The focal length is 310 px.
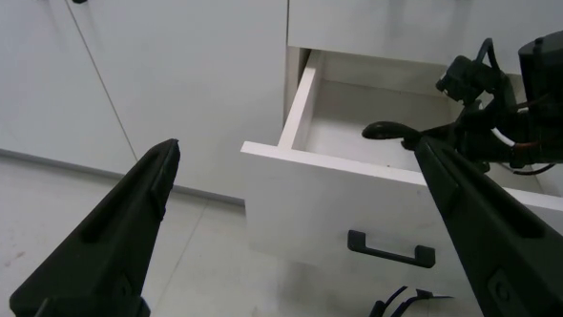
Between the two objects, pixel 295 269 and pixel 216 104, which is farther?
pixel 295 269

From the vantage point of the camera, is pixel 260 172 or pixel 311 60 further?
pixel 311 60

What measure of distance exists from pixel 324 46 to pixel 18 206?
0.98 metres

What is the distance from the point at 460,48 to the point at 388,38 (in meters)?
0.10

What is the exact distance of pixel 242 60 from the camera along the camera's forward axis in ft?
1.72

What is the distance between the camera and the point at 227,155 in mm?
688

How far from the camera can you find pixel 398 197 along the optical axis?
308mm

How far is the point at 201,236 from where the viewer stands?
2.693 feet

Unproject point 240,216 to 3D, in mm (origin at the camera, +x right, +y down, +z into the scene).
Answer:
(-115, 164, 871)

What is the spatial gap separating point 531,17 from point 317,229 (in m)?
0.38

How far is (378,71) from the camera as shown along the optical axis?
664 millimetres

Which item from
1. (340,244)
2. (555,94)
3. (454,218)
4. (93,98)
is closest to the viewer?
(454,218)

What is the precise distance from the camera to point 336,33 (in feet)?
1.51

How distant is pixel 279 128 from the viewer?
60.4 cm

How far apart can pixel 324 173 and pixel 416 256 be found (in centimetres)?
16.0

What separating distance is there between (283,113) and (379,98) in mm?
230

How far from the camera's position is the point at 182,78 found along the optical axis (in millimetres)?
574

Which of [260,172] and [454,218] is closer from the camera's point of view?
[454,218]

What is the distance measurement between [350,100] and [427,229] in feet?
1.28

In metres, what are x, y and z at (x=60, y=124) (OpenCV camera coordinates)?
(-0.540, -0.083, 0.744)

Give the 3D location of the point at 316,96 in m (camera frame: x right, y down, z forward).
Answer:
(0.068, -0.121, 0.610)

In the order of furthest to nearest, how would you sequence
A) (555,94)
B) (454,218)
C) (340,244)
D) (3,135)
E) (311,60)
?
(3,135) → (311,60) → (340,244) → (555,94) → (454,218)

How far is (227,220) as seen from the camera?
85.3 cm
